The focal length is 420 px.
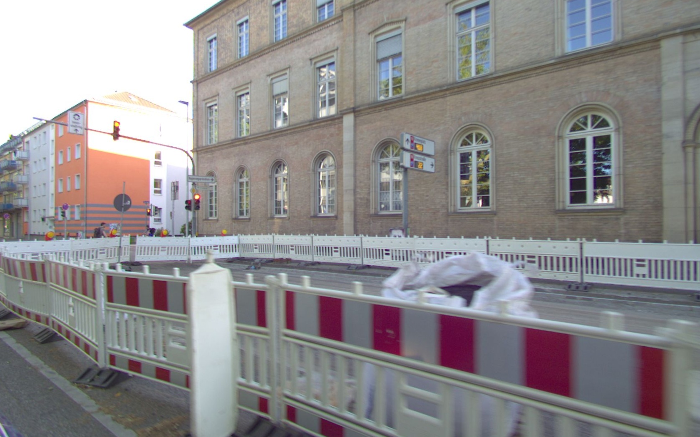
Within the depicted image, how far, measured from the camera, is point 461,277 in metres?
11.4

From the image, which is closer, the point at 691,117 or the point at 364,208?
the point at 691,117

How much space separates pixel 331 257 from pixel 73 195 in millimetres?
33995

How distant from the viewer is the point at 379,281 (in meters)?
12.2

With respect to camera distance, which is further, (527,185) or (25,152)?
(25,152)

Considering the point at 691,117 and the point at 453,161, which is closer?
the point at 691,117

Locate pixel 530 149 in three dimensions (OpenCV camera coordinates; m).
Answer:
(5.28, -1.98, 12.49)

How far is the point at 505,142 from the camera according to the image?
12.9 metres

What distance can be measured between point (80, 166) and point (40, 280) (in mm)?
37460

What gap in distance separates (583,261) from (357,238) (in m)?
6.64

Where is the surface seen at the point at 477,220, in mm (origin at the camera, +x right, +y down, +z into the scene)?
(4052, 83, 13452)

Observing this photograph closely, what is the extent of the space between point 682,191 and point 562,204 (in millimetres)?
2571

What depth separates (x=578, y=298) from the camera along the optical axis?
9.12m

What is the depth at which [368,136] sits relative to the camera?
16.2 metres

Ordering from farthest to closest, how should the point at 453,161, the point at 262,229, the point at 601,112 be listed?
the point at 262,229, the point at 453,161, the point at 601,112

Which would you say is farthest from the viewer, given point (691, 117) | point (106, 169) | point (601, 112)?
point (106, 169)

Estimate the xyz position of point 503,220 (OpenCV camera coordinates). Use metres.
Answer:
(4.67, 0.08, 12.96)

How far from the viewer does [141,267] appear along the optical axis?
1515cm

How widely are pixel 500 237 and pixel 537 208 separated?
135cm

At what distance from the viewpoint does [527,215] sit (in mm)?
12555

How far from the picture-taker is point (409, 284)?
11.4 metres

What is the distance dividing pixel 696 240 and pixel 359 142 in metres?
10.6

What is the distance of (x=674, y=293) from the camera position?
28.6 ft
